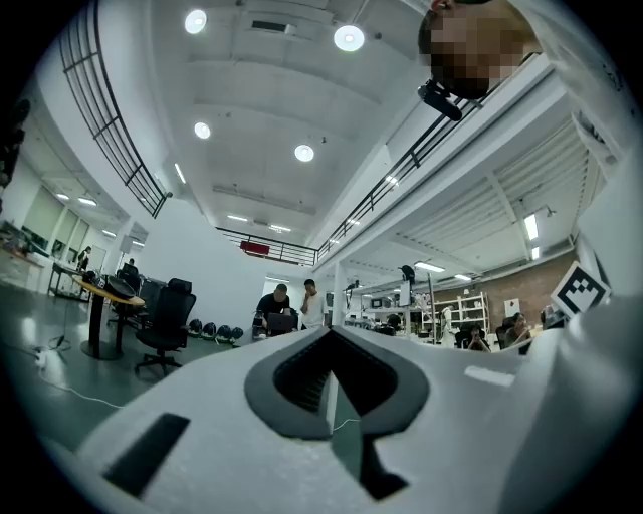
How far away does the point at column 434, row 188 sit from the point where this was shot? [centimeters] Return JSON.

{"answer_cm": 154.4}

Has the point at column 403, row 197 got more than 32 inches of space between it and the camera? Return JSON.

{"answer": true}

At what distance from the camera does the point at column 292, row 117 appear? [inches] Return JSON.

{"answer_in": 135.9}

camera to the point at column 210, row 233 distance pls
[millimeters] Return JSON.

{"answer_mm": 3528}

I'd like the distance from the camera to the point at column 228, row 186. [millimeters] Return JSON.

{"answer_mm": 5900}

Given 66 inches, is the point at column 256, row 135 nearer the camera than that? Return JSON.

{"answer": false}

